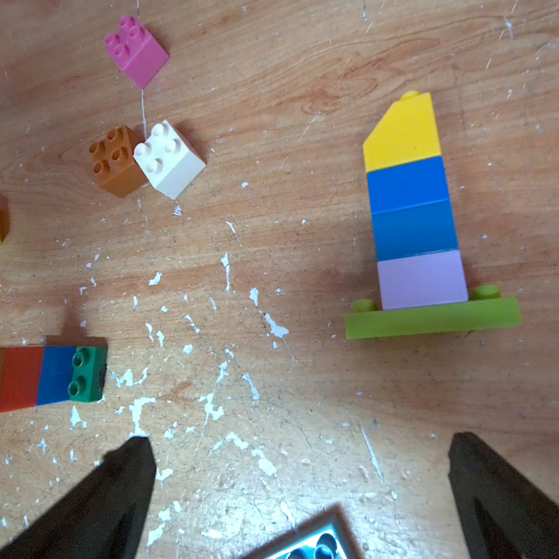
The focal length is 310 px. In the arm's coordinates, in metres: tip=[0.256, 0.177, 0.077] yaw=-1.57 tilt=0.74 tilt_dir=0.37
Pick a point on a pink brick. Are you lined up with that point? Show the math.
Pink brick: pixel (134, 49)
Spot straight below the gripper: (344, 411)
Gap right in the picture ≈ -0.141 m
Gap up in the picture ≈ 0.222 m
Picture right, in the arm's axes = (cos(yaw), sin(yaw)) = (cos(-1.57), sin(-1.57)) = (0.001, -1.000)
Picture up, in the arm's axes = (-sin(yaw), cos(yaw)) = (1.000, 0.001)
Move = gap right × picture right + gap up × picture up = -0.141 × (0.001, -1.000) + 0.222 × (1.000, 0.001) = (0.222, 0.141) m
Target = tip + move = (0.256, 0.177) + (0.222, 0.141) = (0.478, 0.318) m
Distance to move = √(0.222² + 0.141²) = 0.263 m
Lined up (within 0.02 m)? 0.263 ≥ 0.02, so no
